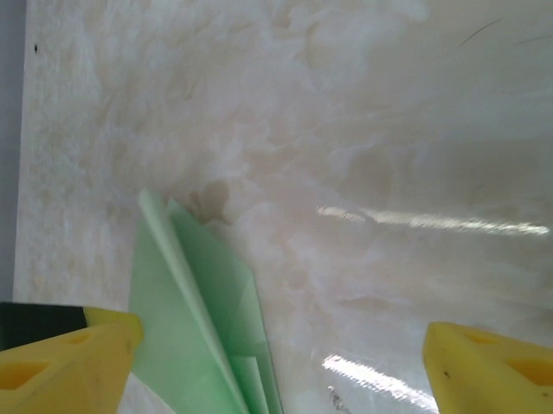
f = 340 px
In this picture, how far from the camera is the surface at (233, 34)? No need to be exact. 8 in
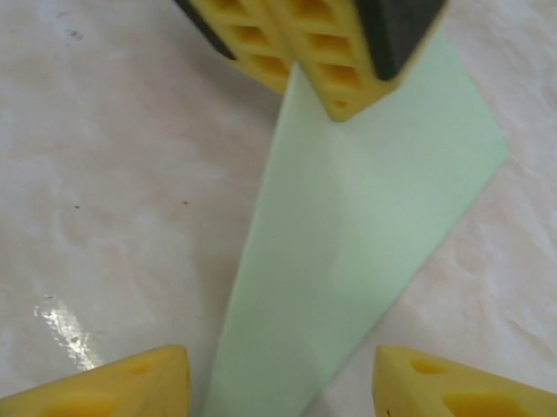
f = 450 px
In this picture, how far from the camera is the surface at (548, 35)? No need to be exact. 11 in
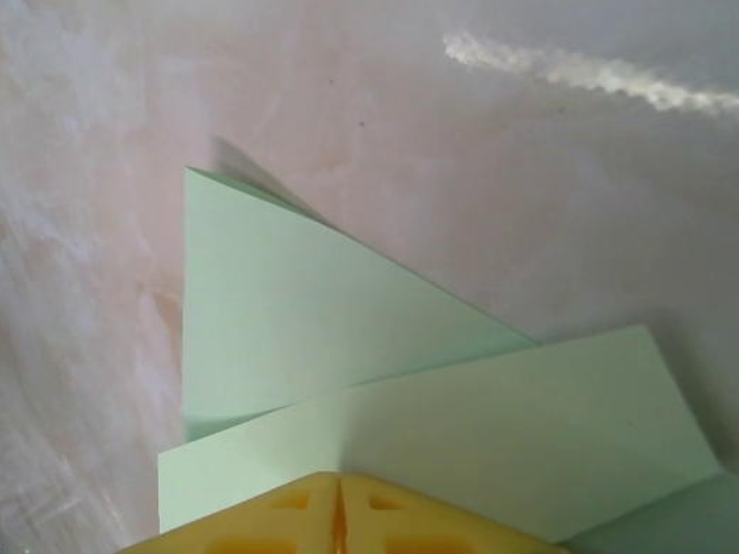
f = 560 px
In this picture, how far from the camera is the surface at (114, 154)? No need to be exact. 4 in
